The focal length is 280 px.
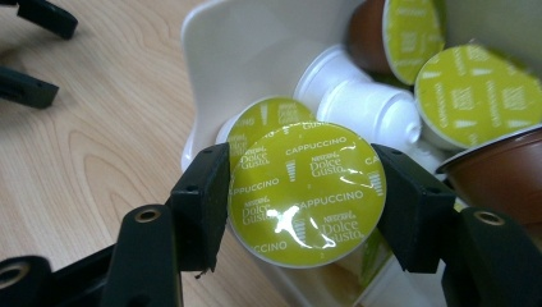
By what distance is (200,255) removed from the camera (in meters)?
0.072

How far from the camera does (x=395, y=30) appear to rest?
12.3 cm

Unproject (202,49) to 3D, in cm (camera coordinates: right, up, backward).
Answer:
(-2.5, 3.8, -10.2)

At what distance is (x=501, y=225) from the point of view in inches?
2.41

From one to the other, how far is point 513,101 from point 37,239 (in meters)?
0.258

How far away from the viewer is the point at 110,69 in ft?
0.808

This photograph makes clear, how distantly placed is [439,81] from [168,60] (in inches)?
8.61

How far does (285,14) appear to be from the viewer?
11.8cm

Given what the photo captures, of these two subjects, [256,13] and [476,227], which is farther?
[256,13]

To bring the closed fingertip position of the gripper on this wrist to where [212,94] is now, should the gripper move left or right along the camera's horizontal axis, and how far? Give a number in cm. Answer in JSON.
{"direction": "left", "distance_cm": 3.3}

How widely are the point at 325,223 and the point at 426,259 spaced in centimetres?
2.7

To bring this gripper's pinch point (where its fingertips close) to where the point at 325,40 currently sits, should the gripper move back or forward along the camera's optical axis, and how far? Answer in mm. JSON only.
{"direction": "forward", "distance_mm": 34}

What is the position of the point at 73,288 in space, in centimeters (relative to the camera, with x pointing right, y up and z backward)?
(-4.4, -3.0, -6.1)

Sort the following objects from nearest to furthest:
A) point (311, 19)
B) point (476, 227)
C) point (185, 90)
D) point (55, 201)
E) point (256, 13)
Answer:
1. point (476, 227)
2. point (256, 13)
3. point (311, 19)
4. point (55, 201)
5. point (185, 90)

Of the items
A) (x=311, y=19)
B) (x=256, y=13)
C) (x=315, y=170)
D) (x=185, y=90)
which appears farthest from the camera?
(x=185, y=90)

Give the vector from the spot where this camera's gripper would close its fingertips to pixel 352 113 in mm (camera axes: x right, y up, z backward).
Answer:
(28, 25, -14)

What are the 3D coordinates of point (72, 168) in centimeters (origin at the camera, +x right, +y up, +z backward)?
(-13.6, -1.0, -18.9)

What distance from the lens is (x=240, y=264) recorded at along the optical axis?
0.504 ft

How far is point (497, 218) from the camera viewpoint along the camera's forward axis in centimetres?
6.4

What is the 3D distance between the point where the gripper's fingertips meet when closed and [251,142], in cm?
2.0

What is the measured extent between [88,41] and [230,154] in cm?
26.4

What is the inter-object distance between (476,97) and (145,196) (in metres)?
0.189

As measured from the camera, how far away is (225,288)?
14.7 cm

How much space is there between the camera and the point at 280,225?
82mm

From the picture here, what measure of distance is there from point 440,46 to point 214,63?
0.117 metres

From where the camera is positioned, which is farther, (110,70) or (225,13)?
(110,70)
